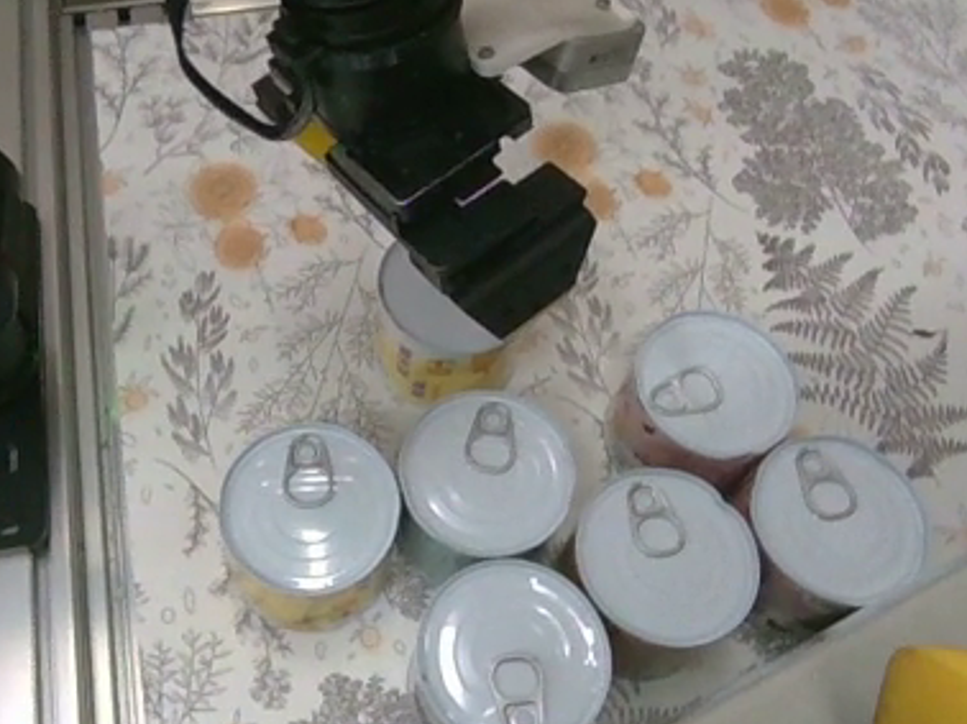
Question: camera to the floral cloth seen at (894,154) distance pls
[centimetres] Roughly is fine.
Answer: 60 centimetres

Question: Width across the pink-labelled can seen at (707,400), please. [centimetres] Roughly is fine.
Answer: 8 centimetres

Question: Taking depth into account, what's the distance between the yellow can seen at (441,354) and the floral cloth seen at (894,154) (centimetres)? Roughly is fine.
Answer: 34 centimetres

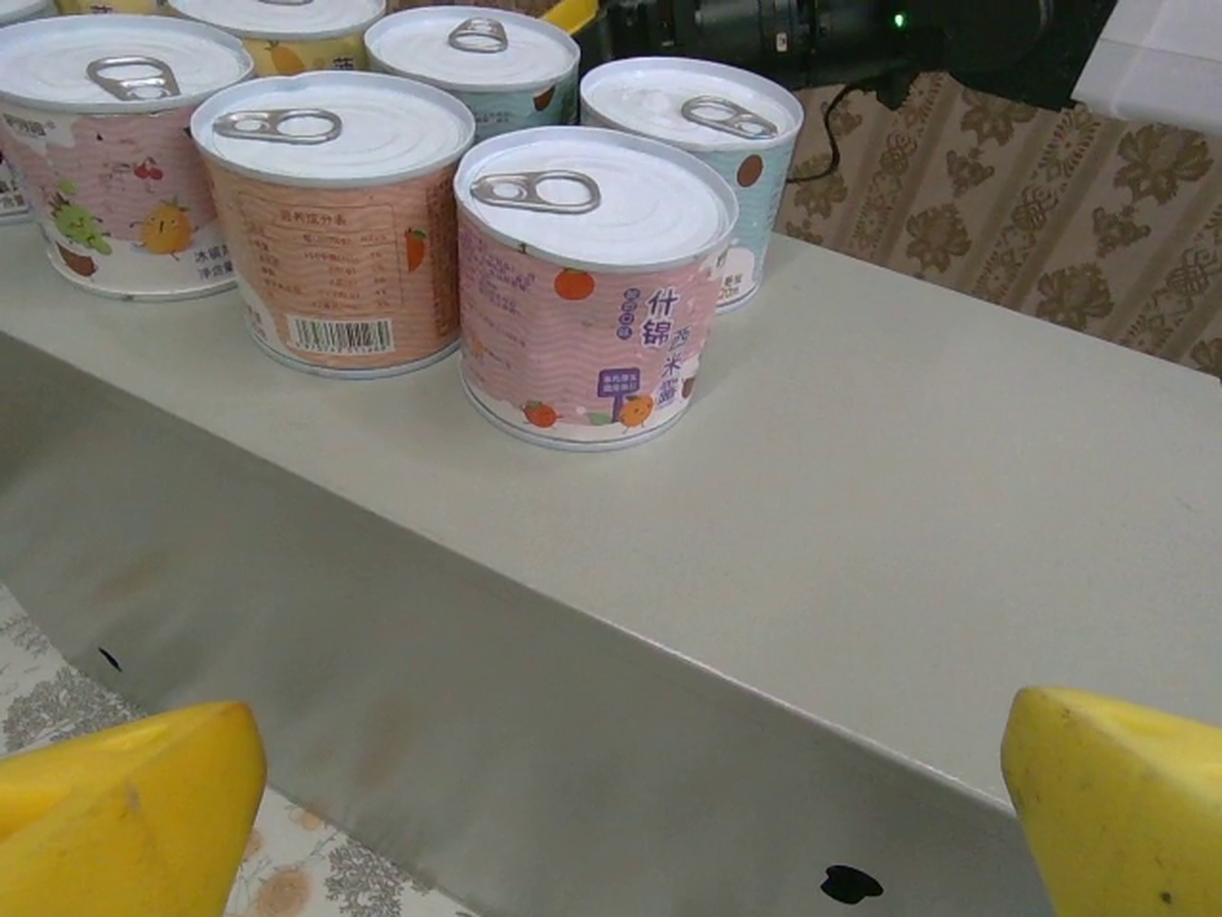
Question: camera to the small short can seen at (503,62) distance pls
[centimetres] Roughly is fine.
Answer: 26 centimetres

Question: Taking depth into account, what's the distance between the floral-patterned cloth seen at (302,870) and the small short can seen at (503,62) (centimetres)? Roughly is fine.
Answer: 45 centimetres

